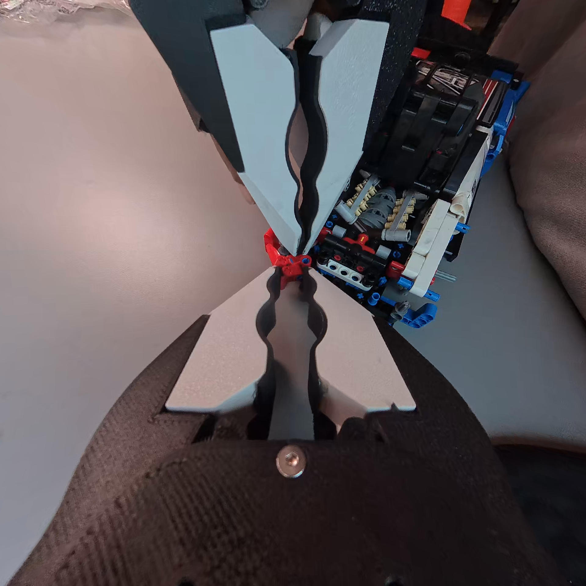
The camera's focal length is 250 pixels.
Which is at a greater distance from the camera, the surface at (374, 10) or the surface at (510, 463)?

the surface at (510, 463)

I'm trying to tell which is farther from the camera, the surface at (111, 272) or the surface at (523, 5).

the surface at (523, 5)

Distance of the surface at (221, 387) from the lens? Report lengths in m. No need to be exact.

about 0.07 meters

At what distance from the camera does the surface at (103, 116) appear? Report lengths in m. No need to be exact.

about 0.25 meters

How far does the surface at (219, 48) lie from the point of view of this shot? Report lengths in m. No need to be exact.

about 0.07 meters

